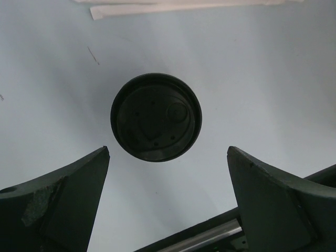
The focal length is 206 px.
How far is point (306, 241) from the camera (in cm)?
6.8
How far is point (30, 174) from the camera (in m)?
0.310
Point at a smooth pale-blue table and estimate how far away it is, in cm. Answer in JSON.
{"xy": [273, 79], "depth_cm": 28.2}
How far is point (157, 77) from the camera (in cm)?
18.6
